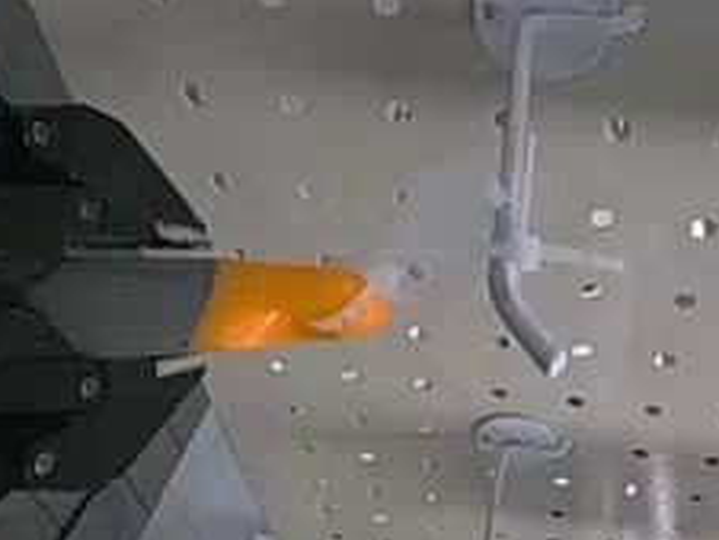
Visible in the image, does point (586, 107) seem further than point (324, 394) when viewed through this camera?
No

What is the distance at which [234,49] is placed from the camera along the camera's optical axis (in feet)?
0.628

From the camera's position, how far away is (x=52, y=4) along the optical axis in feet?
0.651

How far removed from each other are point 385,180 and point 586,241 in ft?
0.203

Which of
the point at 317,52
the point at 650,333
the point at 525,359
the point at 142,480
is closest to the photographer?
the point at 317,52

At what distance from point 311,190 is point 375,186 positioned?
0.022 meters

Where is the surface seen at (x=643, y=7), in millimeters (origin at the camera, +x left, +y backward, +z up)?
(-64, -151, 60)

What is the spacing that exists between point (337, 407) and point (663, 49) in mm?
192

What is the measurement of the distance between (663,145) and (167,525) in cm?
221.9

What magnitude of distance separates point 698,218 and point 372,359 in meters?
0.129

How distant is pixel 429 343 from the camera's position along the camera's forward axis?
0.249m

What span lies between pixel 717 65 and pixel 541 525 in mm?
239

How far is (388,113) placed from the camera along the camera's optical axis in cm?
19.0

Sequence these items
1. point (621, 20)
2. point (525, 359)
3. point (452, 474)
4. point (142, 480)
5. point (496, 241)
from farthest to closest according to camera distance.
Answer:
point (142, 480), point (452, 474), point (525, 359), point (621, 20), point (496, 241)

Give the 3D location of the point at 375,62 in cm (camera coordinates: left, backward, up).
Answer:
(-0.5, -18.1, 5.3)

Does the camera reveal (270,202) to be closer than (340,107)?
No

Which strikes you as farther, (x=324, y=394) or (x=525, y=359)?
(x=324, y=394)

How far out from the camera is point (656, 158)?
17.5cm

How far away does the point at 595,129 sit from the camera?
0.573 ft

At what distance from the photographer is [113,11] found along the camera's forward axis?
0.637ft

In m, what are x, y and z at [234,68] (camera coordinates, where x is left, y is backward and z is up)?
(0.032, -0.195, 0.053)

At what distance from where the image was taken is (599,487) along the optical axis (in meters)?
0.285

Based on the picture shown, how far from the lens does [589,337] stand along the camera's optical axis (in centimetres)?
22.5
